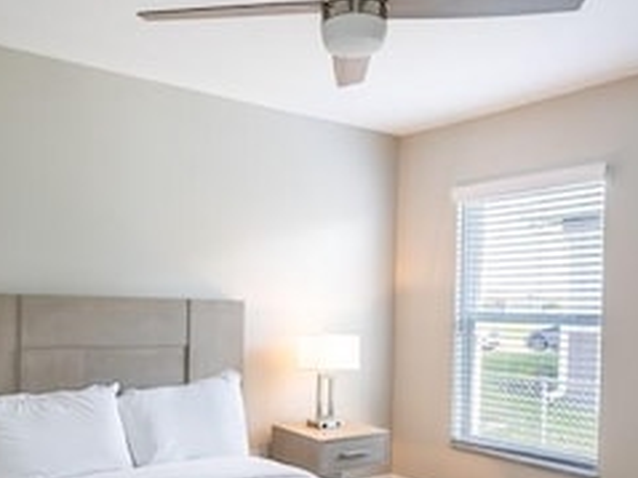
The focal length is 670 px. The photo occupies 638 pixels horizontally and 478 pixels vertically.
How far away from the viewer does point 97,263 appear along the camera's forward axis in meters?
3.29

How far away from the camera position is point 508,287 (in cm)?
403

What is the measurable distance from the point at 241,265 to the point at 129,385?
3.22 ft

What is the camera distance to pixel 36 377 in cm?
294

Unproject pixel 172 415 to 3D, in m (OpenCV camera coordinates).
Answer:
(-0.68, 0.81, 2.97)

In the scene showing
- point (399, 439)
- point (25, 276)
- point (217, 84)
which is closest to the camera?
point (25, 276)

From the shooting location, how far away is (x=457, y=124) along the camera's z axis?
14.2ft

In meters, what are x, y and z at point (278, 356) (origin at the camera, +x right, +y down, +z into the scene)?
(-0.26, 0.72, 4.00)

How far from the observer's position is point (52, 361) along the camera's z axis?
2.99 metres

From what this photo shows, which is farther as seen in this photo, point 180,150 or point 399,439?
point 399,439

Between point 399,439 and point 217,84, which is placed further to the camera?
point 399,439

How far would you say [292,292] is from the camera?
4080 millimetres

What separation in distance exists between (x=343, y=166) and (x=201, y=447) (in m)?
2.09

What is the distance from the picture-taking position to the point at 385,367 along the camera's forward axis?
4547mm

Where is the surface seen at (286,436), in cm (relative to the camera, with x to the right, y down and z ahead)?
(-19, 113, 372)

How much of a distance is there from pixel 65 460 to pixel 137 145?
165 centimetres

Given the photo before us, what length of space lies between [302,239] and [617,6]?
205 cm

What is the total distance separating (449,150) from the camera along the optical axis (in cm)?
436

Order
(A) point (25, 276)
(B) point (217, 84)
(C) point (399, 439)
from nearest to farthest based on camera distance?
1. (A) point (25, 276)
2. (B) point (217, 84)
3. (C) point (399, 439)

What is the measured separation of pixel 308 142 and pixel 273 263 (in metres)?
0.78

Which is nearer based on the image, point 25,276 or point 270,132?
point 25,276

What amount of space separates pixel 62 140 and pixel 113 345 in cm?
102

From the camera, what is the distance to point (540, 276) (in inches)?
152
